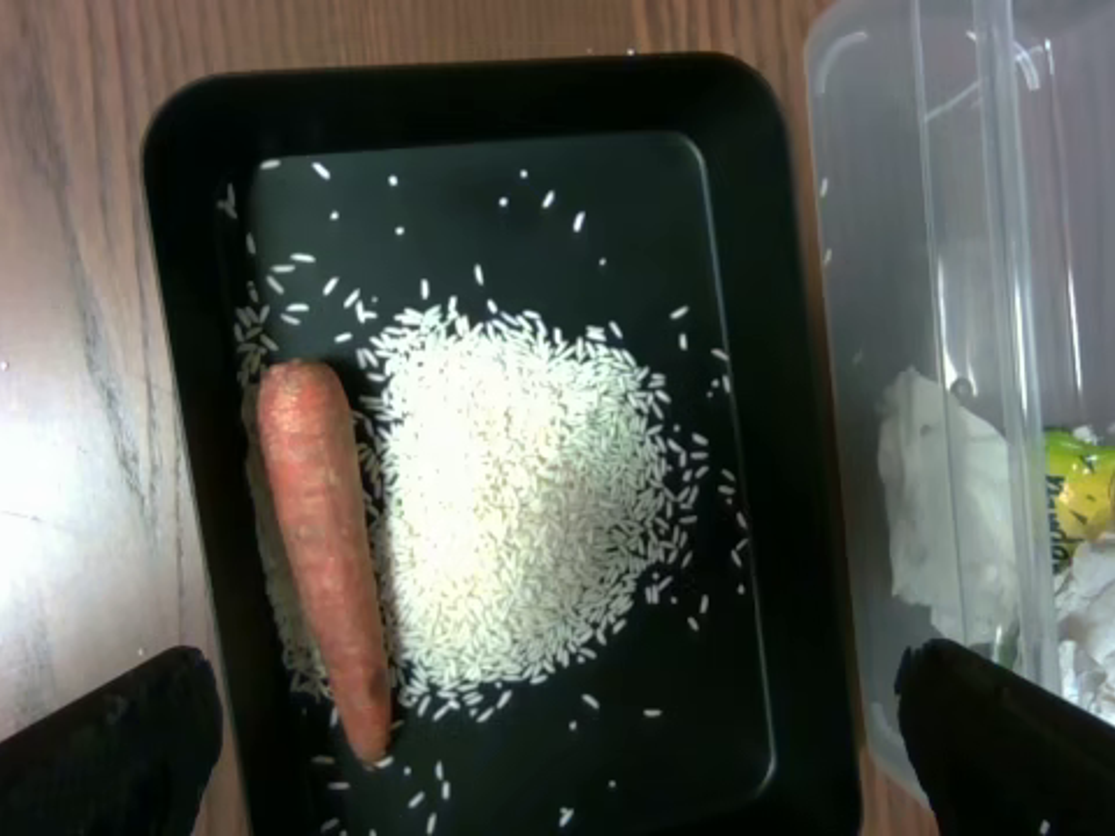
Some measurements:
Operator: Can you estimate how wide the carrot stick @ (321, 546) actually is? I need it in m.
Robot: Around 0.023 m, I'd say.
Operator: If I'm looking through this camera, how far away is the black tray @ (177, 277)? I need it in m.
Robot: The camera is 0.207 m from the black tray @ (177, 277).
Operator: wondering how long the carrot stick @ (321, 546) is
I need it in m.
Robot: About 0.126 m.
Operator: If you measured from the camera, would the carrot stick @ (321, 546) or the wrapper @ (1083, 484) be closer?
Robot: The carrot stick is nearer.
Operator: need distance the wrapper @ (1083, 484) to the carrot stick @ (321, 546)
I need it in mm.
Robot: Around 291 mm.
